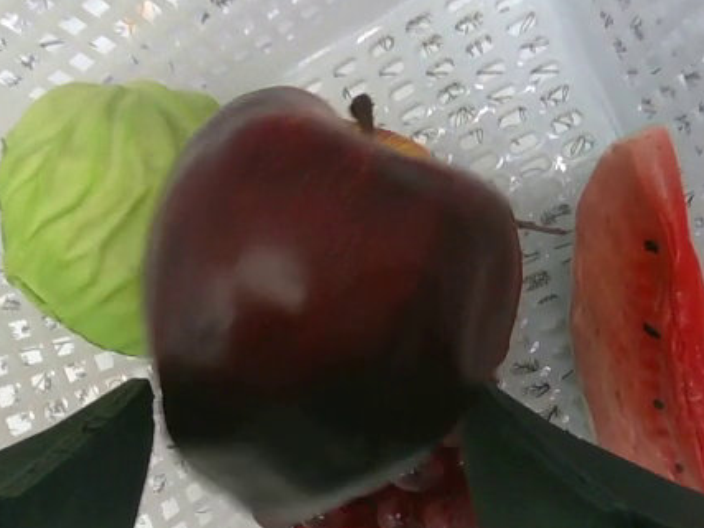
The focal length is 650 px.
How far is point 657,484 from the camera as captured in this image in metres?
0.088

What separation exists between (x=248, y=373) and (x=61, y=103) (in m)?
0.122

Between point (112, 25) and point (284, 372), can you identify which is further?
point (112, 25)

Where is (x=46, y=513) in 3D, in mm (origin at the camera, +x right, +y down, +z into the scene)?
(-42, 35, 85)

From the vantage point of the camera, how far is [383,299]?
122 millimetres

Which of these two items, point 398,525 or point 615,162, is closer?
point 615,162

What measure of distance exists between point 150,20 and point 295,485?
16.0cm

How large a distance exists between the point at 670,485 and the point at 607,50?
17.5 cm

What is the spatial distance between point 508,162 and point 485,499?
0.482ft

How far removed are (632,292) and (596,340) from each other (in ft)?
0.089

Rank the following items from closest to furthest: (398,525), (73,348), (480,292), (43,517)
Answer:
(43,517), (480,292), (398,525), (73,348)

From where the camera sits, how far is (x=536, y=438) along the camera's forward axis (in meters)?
0.106

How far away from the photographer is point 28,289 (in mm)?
193

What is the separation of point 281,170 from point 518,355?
151mm

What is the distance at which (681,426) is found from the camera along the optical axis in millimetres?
176

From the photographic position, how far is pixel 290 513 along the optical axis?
0.150 m

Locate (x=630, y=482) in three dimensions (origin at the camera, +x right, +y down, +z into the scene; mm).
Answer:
(38, 29, 87)

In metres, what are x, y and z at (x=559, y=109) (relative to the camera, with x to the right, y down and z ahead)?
(0.073, -0.054, 0.237)

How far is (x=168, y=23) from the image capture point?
0.724 feet

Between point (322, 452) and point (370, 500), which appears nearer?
point (322, 452)

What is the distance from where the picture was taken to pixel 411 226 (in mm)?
125

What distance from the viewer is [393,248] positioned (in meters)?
0.123

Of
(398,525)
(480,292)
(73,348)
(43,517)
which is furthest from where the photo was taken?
(73,348)
